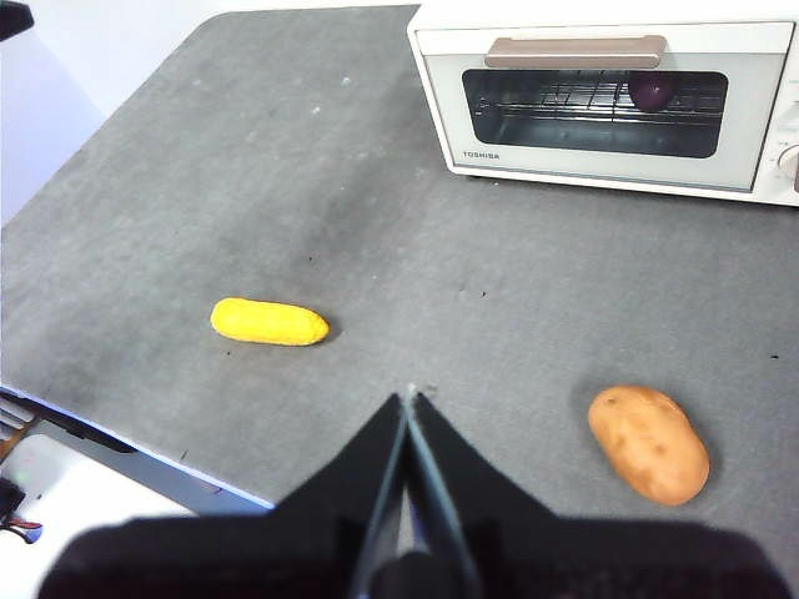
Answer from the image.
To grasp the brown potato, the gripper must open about 0.06 m.
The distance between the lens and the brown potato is 0.38 m.
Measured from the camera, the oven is 0.48 m away.
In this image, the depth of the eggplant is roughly 0.46 m.
